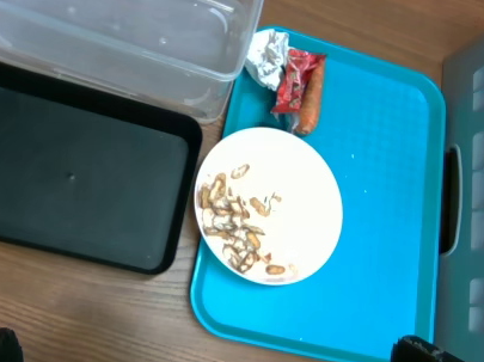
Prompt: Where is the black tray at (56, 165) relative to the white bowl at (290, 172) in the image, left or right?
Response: left

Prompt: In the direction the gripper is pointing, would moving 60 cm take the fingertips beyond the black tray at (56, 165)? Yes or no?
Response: yes

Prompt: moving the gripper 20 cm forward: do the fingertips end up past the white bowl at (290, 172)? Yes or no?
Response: no

